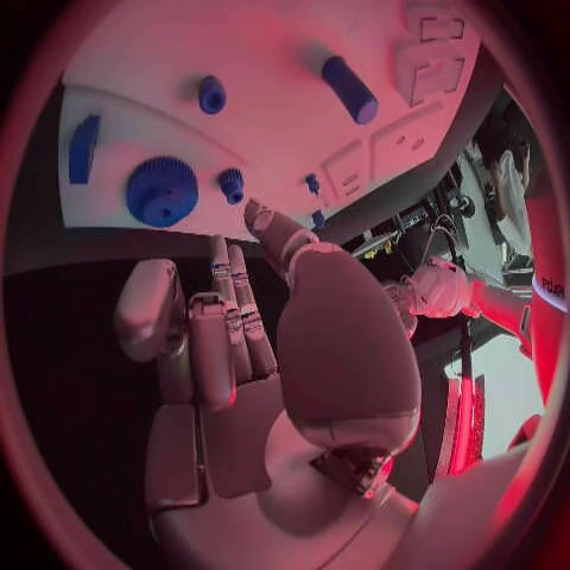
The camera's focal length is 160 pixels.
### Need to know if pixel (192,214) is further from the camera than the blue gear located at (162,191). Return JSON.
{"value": true}

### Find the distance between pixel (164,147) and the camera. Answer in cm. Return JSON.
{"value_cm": 7.8}

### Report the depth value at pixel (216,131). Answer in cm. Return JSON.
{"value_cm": 8.9}

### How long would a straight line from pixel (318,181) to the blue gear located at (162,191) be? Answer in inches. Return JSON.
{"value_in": 7.2}

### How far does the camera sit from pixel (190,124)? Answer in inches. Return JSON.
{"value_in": 2.9}

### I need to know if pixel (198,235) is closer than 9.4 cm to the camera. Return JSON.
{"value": false}

